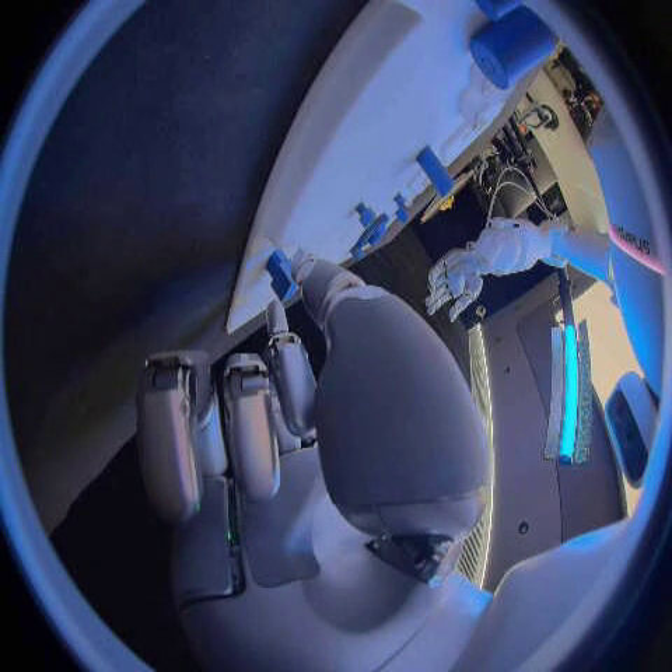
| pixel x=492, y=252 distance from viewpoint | 0.346 m |
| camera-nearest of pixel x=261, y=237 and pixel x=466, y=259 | Pixel x=261, y=237 |
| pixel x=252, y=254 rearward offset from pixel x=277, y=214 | 0.021 m |
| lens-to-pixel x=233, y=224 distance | 0.076 m |
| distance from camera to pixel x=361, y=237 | 0.276 m |
